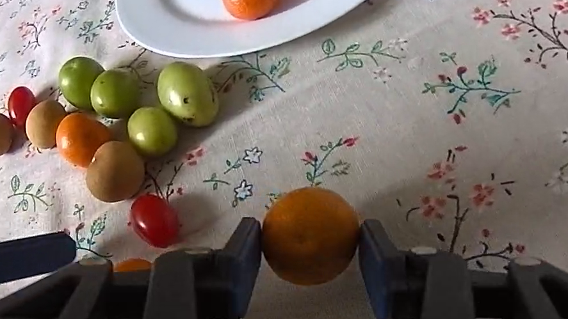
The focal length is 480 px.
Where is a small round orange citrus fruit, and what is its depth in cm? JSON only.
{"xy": [312, 229], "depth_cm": 13.3}
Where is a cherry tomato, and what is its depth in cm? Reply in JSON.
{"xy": [152, 217], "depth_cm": 19.6}
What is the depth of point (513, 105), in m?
0.197
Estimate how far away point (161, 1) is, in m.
0.297
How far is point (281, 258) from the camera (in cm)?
13.4
